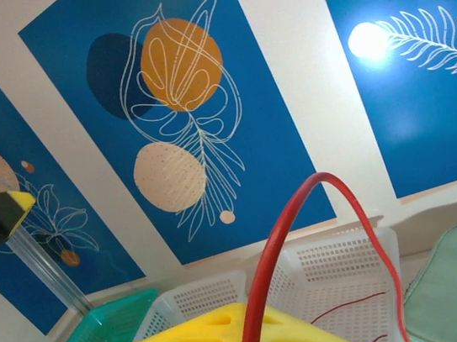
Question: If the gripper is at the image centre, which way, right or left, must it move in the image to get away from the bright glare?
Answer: left

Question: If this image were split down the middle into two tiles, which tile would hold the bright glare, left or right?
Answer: right

